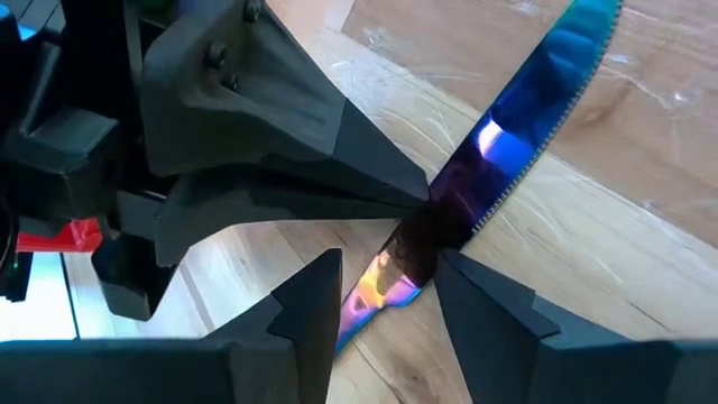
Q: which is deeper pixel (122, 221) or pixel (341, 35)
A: Pixel (341, 35).
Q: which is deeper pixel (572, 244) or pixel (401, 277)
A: Pixel (401, 277).
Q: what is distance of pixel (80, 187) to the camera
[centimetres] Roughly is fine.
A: Around 9 centimetres.
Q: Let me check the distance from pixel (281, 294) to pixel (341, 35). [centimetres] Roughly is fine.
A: Around 12 centimetres.
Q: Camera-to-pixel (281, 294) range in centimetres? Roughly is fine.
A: Around 7 centimetres.
